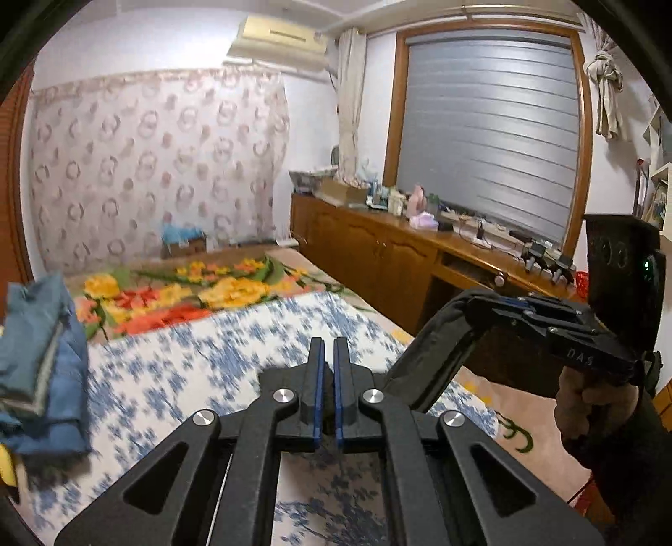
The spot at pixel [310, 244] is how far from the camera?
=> 206.9 cm from the camera.
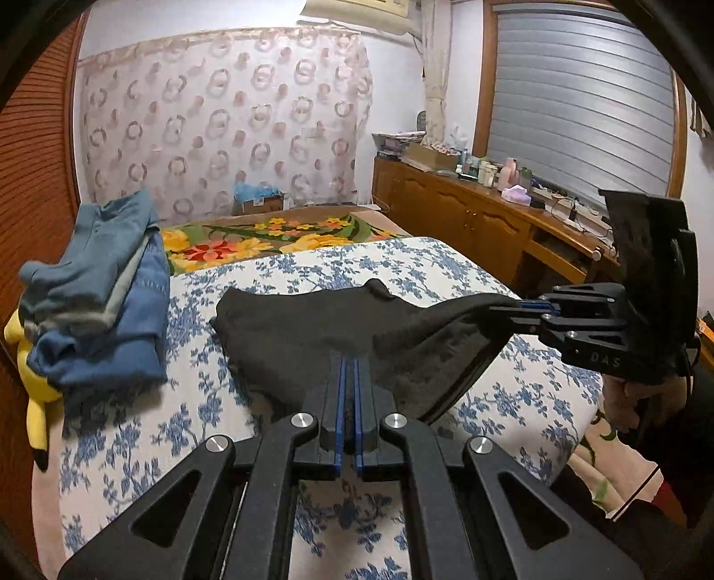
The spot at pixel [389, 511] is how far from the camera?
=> 15.2 cm from the camera.
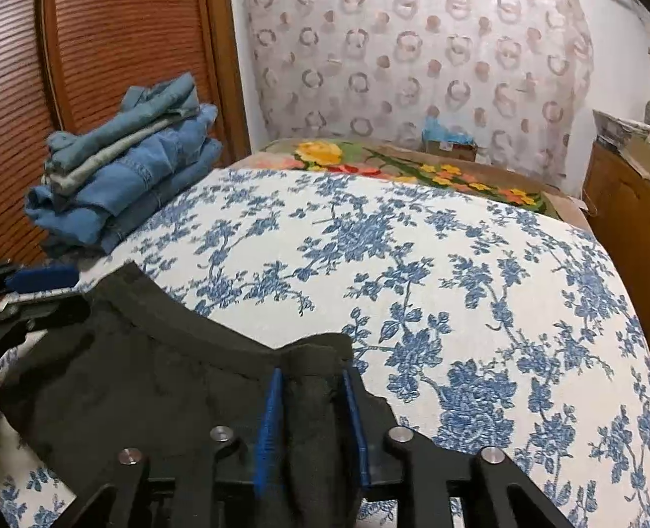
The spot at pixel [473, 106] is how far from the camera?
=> 156.3 cm from the camera.
